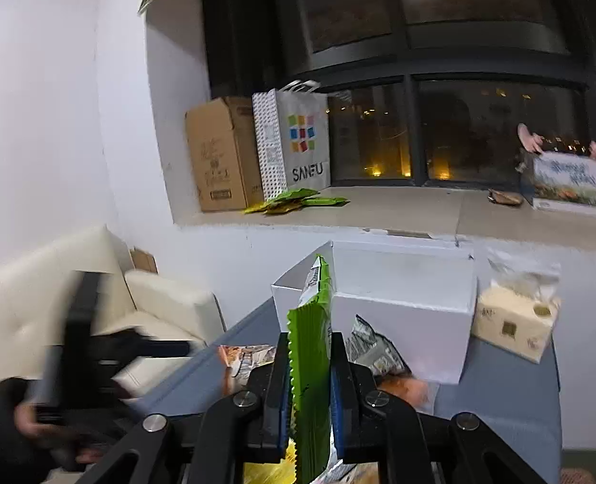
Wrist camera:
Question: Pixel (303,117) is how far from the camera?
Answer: Roughly 1018 millimeters

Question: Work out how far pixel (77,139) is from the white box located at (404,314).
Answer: Roughly 1556 millimeters

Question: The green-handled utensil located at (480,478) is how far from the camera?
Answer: I can't spot any green-handled utensil.

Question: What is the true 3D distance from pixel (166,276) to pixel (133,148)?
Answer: Roughly 558 millimeters

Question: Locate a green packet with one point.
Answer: (311,366)

